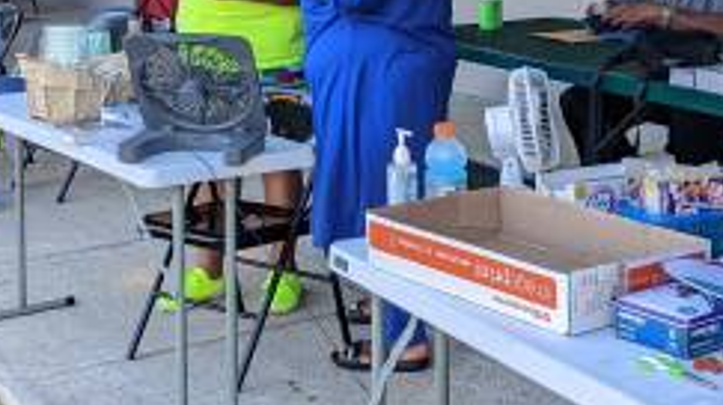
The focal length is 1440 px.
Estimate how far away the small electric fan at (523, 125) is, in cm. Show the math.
Edges: (514, 69), (532, 181)
Actual size ≈ 20.8 cm
Size in the image = √((532 - 514)² + (181 - 69)²) = 113 px
Distance = focal length × actual size / size in the image = 1440 × 20.8 / 113 = 265.1 cm
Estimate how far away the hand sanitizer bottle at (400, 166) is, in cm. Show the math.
Edges: (402, 128), (402, 203)
Actual size ≈ 14.4 cm
Size in the image = 203 - 128 = 75 px
Distance = focal length × actual size / size in the image = 1440 × 14.4 / 75 = 276.5 cm
